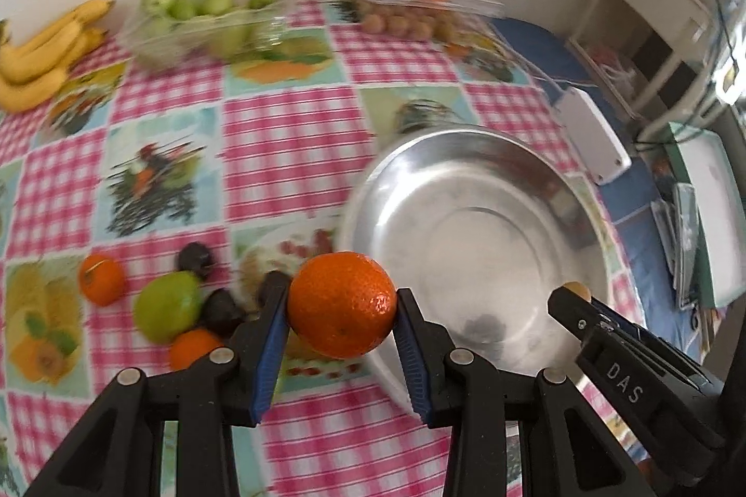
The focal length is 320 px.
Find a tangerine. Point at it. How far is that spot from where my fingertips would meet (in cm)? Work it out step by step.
Where the fingertips would meet: at (336, 294), depth: about 13.1 cm
Tangerine: at (342, 296), depth: about 9.9 cm
Forward = object depth - fingertip depth = 9.9 - 13.1 = -3.2 cm
Right of the fingertips: about 0.2 cm
Down from the fingertips: about -0.8 cm
Distance = sqrt(forward^2 + right^2 + down^2) = sqrt((-3.2)^2 + 0.2^2 + (-0.8)^2) = 3.3 cm
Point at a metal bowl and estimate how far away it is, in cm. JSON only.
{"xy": [466, 217], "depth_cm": 23.9}
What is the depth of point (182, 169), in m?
0.234
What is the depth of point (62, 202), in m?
0.208
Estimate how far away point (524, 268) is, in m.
0.224
